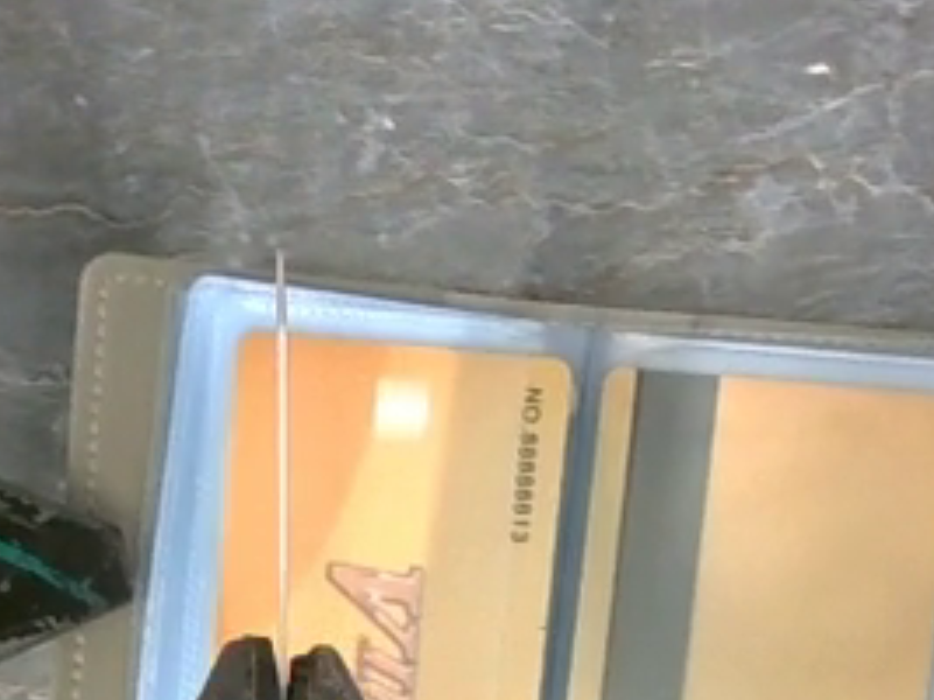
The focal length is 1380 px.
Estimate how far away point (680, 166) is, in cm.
22.3
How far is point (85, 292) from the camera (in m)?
0.25
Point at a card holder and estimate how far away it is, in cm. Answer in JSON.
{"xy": [809, 663], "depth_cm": 21.6}
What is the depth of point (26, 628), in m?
0.20
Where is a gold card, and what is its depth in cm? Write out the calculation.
Position in the image: (771, 516)
Endpoints: (579, 620), (933, 667)
Size in pixels = sqrt((933 - 579)^2 + (667 - 620)^2) = 357 px
True size ≈ 5.5 cm
Depth = focal length * true size / size in pixels = 1380 * 5.5 / 357 = 21.3 cm
